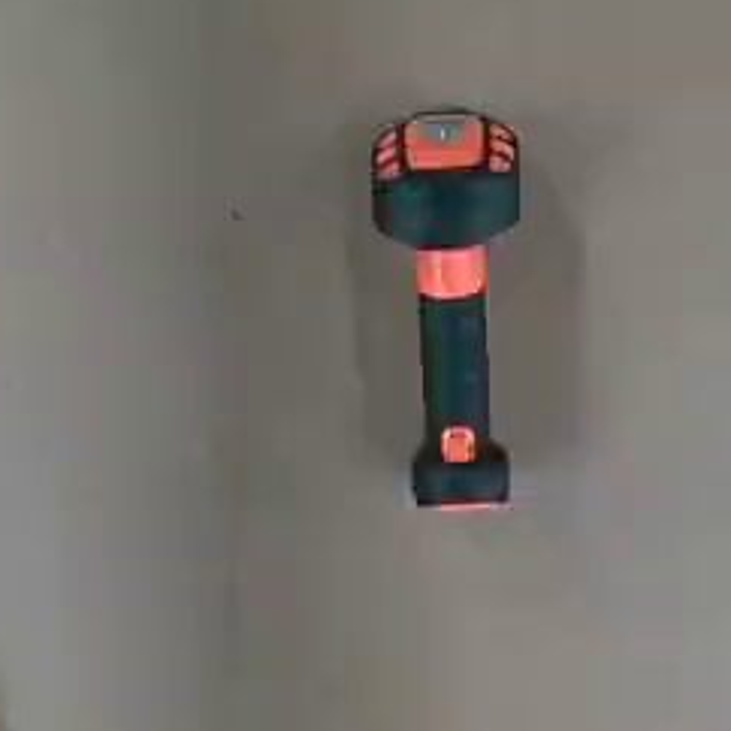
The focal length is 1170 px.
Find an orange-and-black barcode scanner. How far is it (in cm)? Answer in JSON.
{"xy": [448, 161], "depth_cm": 52.9}
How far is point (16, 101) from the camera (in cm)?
60.4
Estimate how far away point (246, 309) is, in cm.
61.7
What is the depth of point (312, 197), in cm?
60.5
